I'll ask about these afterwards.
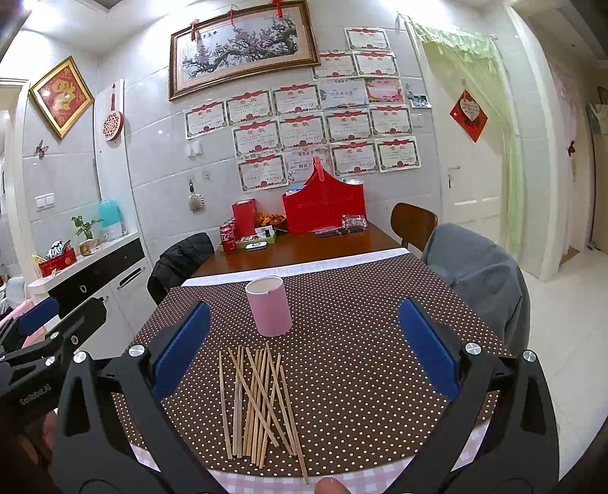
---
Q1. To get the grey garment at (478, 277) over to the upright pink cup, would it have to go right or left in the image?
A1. Left

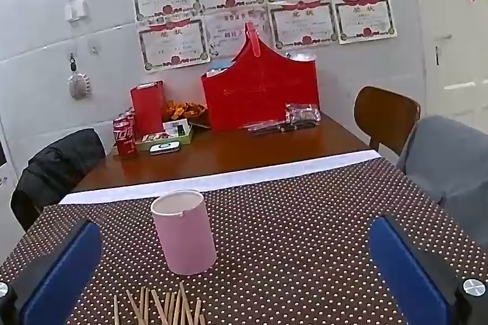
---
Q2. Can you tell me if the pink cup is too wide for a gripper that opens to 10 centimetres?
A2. Nope

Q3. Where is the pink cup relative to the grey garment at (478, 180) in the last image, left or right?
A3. Left

